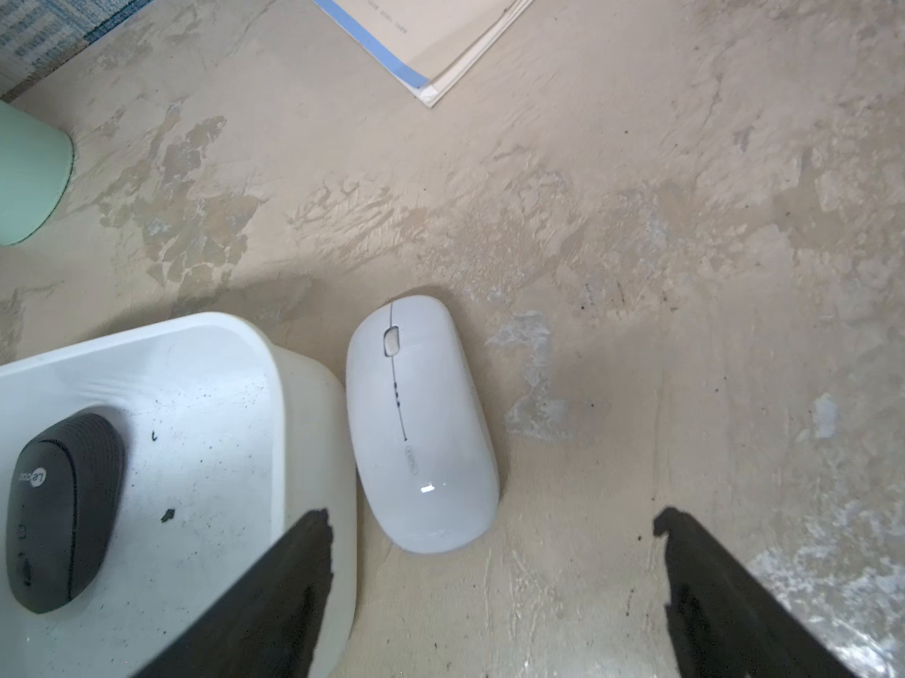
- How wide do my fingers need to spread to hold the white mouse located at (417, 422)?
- 6.0 centimeters
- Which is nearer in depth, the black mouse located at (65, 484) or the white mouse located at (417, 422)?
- the white mouse
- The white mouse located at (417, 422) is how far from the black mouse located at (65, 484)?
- 21.8 centimeters
